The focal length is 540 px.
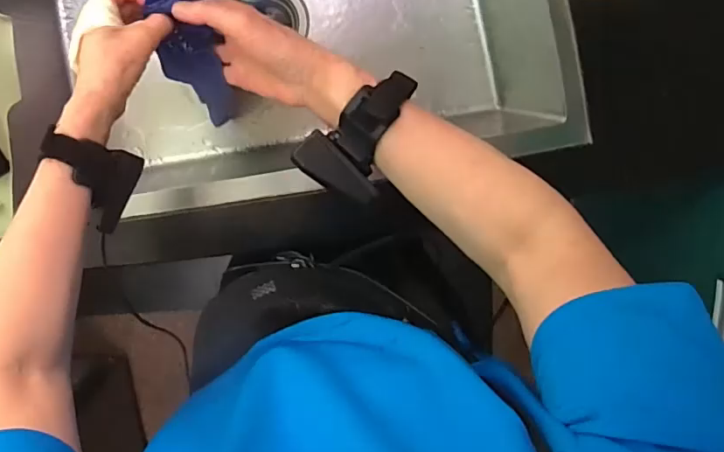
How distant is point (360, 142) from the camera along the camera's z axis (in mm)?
404

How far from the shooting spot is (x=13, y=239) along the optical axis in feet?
1.024

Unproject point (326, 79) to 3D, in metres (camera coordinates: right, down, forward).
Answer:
(-0.025, -0.109, 0.392)

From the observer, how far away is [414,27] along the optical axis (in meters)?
0.687

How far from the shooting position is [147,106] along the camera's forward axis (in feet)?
2.221

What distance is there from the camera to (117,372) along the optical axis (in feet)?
4.536

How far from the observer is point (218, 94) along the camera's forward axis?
648 mm

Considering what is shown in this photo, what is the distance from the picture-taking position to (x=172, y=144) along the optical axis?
690 millimetres

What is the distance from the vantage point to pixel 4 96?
0.474m

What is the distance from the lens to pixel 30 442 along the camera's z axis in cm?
25.0
